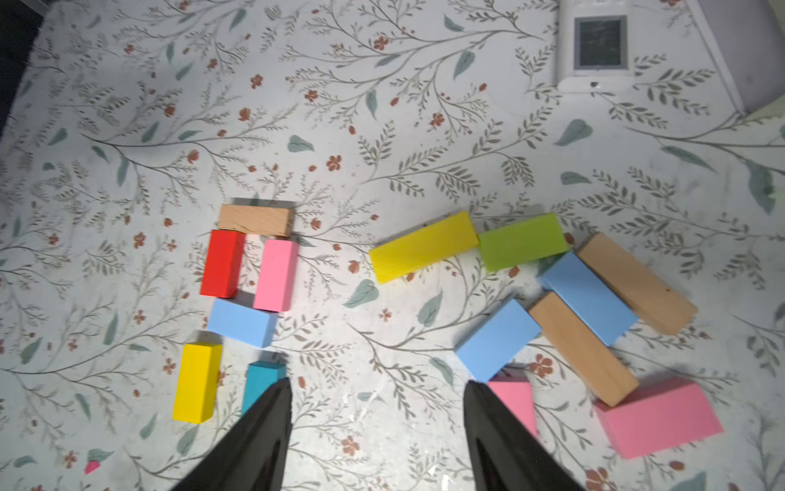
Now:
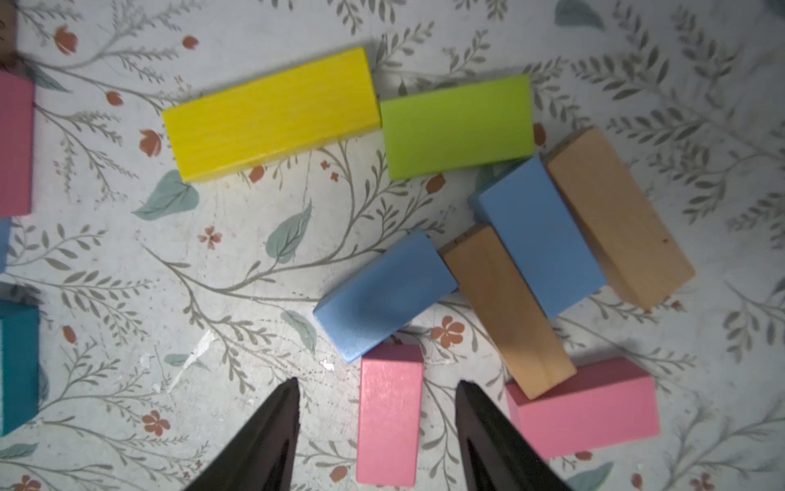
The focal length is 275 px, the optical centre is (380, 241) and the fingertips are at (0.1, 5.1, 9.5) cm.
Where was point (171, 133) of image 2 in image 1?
[373, 260]
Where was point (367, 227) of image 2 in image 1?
[476, 300]
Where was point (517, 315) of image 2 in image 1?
[586, 347]
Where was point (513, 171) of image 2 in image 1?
[559, 260]
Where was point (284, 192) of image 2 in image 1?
[426, 285]
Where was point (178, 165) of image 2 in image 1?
[372, 276]
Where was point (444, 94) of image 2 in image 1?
[511, 226]
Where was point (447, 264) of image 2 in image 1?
[532, 316]
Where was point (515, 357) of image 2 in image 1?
[592, 376]
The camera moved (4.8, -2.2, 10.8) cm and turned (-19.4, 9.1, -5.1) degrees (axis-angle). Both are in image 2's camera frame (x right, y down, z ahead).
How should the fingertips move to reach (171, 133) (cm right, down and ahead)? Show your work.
Match in image 1: (373, 260)
Lens distortion: small
Corrected for the turn = (373, 260) rotated by (19.4, -9.1, 5.1) degrees = (330, 162)
Disparity in x = 330 - 171 = 159 px
Pixels from centre = 330 - 380 = -50 px
Depth = (focal length × move right - pixels from centre × move ahead) / disparity = (275 × 4.8 - (-50) × 10.8) / 159 = (1320 - (-540)) / 159 = 1860 / 159 = 11.7 cm
Right of the camera ≈ -8.9 cm
Down from the camera ≈ -4.3 cm
Offset = (right, down, depth) - fingertips = (-8.9, -4.3, 11.7) - (0.1, 5.1, 9.5) = (-9.0, -9.4, 2.2) cm
Would closing now pinch that exact spot? no
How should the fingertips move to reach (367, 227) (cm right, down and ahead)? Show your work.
Match in image 1: (476, 300)
Lens distortion: small
Corrected for the turn = (476, 300) rotated by (19.4, -9.1, 5.1) degrees = (426, 211)
Disparity in x = 426 - 367 = 59 px
Pixels from centre = 426 - 380 = 46 px
Depth = (focal length × move right - pixels from centre × move ahead) / disparity = (275 × 4.8 - 46 × 10.8) / 59 = (1320 - 496.8) / 59 = 823.2 / 59 = 14.0 cm
Right of the camera = (x - centre x) × depth / focal length = (367 - 380) × 14.0 / 275 = -0.7 cm
Down from the camera = (y - centre y) × depth / focal length = (227 - 241) × 14.0 / 275 = -0.7 cm
Offset = (right, down, depth) - fingertips = (-0.7, -0.7, 14.0) - (0.1, 5.1, 9.5) = (-0.8, -5.8, 4.5) cm
Would closing now pinch that exact spot? no
